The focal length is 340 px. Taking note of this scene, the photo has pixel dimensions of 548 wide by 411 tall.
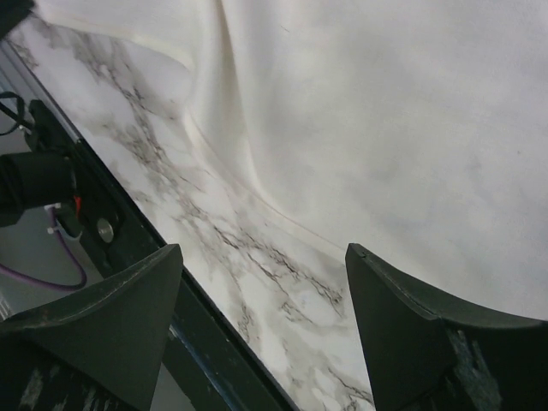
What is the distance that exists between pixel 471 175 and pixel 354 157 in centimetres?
6.7

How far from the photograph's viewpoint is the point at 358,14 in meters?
0.190

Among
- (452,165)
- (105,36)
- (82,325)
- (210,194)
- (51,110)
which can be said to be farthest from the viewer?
(51,110)

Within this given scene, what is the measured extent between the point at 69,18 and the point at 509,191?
1.353 ft

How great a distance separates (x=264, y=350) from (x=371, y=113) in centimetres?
22.3

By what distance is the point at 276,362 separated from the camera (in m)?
0.298

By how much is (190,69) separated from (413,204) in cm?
19.8

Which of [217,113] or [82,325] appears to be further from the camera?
[217,113]

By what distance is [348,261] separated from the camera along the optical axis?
0.145 m

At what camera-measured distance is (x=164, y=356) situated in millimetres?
395

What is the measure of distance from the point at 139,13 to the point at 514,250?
32.5 cm

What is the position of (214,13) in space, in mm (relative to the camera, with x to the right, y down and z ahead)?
(-45, -141, 242)

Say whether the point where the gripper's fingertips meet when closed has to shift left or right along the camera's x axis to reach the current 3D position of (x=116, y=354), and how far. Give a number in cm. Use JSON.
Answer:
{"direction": "left", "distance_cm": 3.6}

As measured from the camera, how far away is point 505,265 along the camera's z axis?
0.181 meters

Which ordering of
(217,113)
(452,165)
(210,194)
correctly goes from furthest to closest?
(210,194)
(217,113)
(452,165)

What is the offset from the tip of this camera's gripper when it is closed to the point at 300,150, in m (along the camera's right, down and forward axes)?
(0.022, -0.059, 0.084)

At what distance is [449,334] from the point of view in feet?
0.200

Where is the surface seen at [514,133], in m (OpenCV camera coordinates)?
(0.118, -0.037, 0.165)

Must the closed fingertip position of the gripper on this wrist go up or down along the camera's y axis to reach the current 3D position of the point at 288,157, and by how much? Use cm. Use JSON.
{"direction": "up", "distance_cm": 5.5}

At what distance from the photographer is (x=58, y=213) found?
44.7 centimetres

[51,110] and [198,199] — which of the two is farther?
[51,110]

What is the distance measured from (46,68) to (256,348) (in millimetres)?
389

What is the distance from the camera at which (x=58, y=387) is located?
0.066 m

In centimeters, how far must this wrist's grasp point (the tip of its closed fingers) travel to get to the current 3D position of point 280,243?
11.4

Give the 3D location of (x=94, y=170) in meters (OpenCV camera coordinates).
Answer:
(-0.210, -0.042, 0.385)

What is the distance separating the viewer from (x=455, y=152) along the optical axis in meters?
0.181
